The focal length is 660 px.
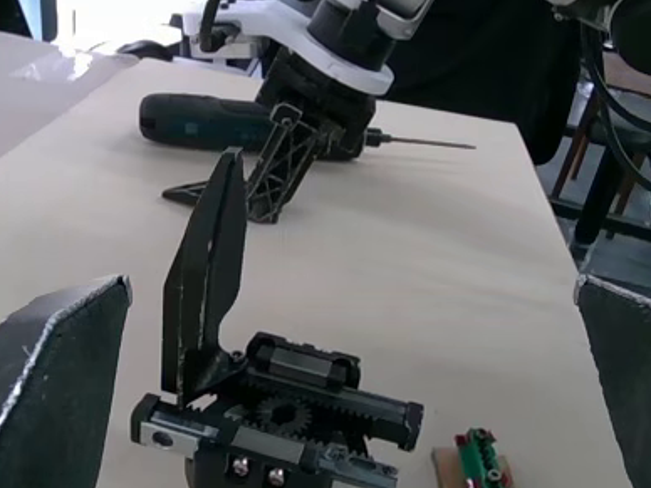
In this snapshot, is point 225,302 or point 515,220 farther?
point 515,220

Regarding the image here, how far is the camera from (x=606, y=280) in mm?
97

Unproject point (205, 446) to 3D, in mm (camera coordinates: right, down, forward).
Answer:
(-32, 54, 175)

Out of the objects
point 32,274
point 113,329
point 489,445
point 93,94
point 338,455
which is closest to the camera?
point 113,329

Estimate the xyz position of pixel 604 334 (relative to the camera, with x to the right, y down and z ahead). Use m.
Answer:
(0.039, 0.013, 0.094)

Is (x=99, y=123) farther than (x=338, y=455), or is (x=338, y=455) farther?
(x=99, y=123)

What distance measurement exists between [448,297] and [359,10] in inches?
6.45

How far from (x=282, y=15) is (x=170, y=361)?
0.811 feet

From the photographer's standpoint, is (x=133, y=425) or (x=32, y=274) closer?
(x=133, y=425)

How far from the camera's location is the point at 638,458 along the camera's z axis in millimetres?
84

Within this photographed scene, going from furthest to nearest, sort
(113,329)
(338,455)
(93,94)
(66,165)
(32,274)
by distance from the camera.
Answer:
(93,94), (66,165), (32,274), (338,455), (113,329)

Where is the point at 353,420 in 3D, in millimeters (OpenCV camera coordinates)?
(8, 53, 201)

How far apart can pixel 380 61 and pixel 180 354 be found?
24.8cm

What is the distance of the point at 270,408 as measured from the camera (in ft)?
0.649

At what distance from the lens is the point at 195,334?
174 millimetres

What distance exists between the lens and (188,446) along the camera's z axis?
0.604 ft

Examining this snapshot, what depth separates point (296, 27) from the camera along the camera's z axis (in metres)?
0.367

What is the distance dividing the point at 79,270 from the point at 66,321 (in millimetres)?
285

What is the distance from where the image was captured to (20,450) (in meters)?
0.064

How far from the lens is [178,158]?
487mm

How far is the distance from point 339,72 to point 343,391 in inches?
8.27

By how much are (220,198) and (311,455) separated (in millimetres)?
73

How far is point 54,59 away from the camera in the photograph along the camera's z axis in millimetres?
649
